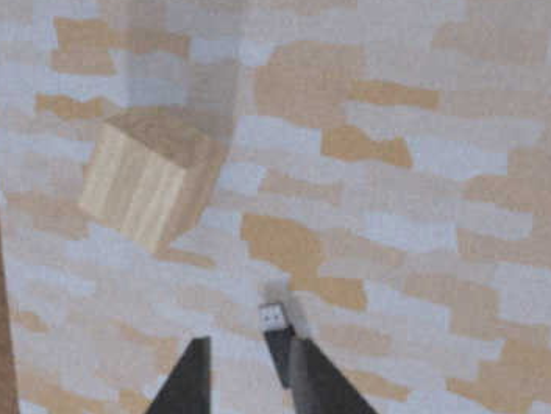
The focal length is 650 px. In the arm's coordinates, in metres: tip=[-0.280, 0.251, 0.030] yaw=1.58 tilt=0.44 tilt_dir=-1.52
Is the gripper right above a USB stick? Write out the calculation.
USB stick: pixel (278, 338)
Going straight down, the gripper lands at: (361, 218)
Gap right in the image ≈ -0.030 m
Gap up in the image ≈ -0.060 m
Image right, in the arm's axes = (cos(yaw), sin(yaw)) = (cos(1.58), sin(1.58)) = (-0.009, 1.000)
Image up, in the arm's axes = (-sin(yaw), cos(yaw)) = (-1.000, -0.009)
Move = gap right * image right + gap up * image up = -0.030 * (-0.009, 1.000) + (-0.060) * (-1.000, -0.009) = (0.060, -0.029) m
Goal = tip + move = (-0.280, 0.251) + (0.060, -0.029) = (-0.220, 0.222) m
Length of the move = sqrt(0.060^2 + (-0.029)^2) = 0.067 m
Lined up (within 0.02 m)? 0.067 >= 0.02, so no
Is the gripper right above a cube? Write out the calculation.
Cube: pixel (150, 175)
Going straight down, the gripper lands at: (361, 218)
Gap right in the image ≈ -0.076 m
Gap up in the image ≈ 0.020 m
Image right, in the arm's axes = (cos(yaw), sin(yaw)) = (cos(1.58), sin(1.58)) = (-0.009, 1.000)
Image up, in the arm's axes = (-sin(yaw), cos(yaw)) = (-1.000, -0.009)
Move = gap right * image right + gap up * image up = -0.076 * (-0.009, 1.000) + 0.020 * (-1.000, -0.009) = (-0.019, -0.076) m
Goal = tip + move = (-0.280, 0.251) + (-0.019, -0.076) = (-0.299, 0.175) m
Length of the move = sqrt((-0.019)^2 + (-0.076)^2) = 0.078 m
Lined up (within 0.02 m)? 0.078 >= 0.02, so no
